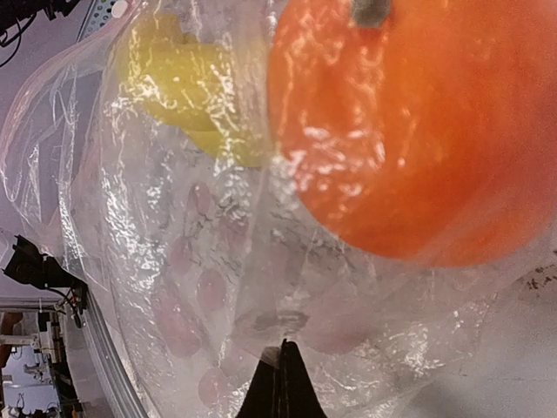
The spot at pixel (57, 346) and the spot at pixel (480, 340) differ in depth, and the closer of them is the spot at pixel (480, 340).
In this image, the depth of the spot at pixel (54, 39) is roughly 18.2 inches.
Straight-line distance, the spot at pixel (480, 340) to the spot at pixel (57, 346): 60.3 inches.
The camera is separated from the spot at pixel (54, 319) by 40.4 inches.
